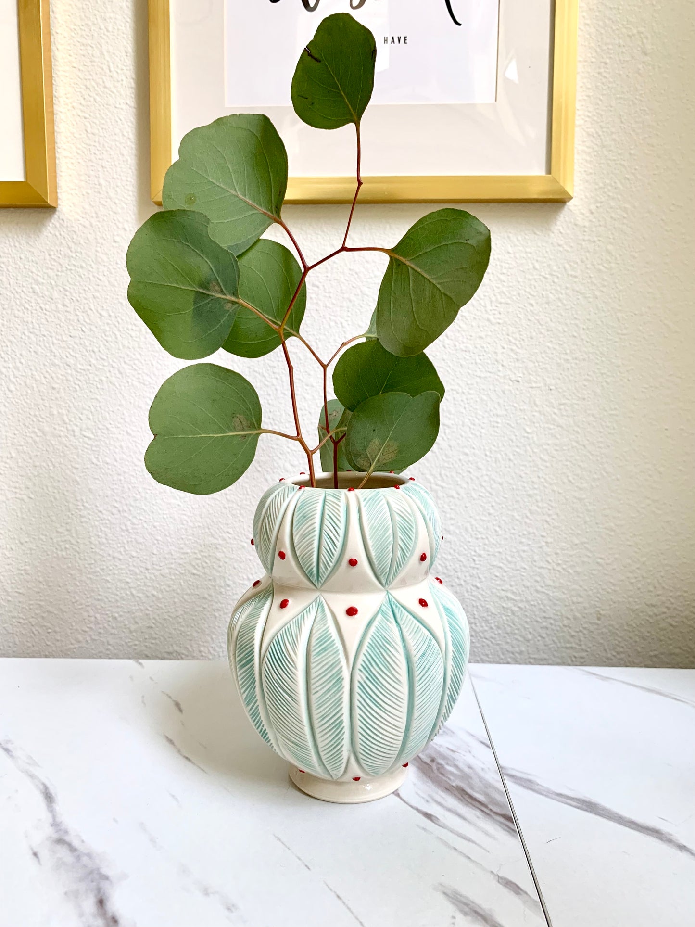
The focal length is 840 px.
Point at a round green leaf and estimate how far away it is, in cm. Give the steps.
Location: (182, 284)
Opposite edges: (163, 213), (202, 356)
Size in pixels = √((202 - 163)² + (356 - 213)²) = 148 px
Real size ≈ 7.1 cm
Depth = focal length × real size / size in pixels = 840 × 7.1 / 148 = 40.3 cm
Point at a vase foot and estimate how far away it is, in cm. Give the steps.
Location: (348, 787)
Opposite edges: (295, 784), (398, 786)
Size in pixels = √((398 - 295)² + (786 - 784)²) = 103 px
Real size ≈ 5.3 cm
Depth = focal length × real size / size in pixels = 840 × 5.3 / 103 = 43.2 cm
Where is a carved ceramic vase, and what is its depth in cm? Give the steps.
Location: (347, 634)
Opposite edges: (347, 473), (347, 801)
Size in pixels = 801 - 473 = 328 px
Real size ≈ 15.8 cm
Depth = focal length × real size / size in pixels = 840 × 15.8 / 328 = 40.5 cm
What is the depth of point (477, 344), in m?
0.586
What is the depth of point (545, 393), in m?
0.589
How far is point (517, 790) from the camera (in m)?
0.445
